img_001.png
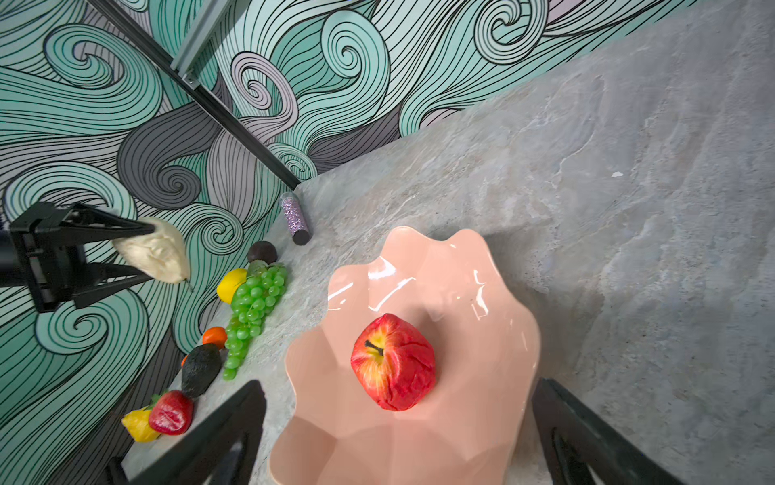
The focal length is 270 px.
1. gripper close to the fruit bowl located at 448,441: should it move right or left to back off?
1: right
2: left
2
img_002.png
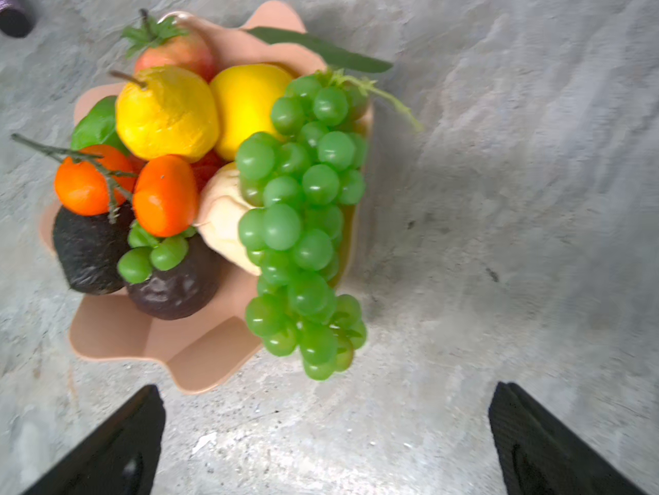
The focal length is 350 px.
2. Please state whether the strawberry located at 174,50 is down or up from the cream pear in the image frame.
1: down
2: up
2
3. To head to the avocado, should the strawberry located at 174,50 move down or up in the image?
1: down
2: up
1
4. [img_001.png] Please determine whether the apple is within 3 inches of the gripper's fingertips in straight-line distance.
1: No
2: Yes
1
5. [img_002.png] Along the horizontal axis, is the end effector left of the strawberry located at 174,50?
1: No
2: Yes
1
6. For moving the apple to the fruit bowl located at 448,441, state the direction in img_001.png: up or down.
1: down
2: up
1
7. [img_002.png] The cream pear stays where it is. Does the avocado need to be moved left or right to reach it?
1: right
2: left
1
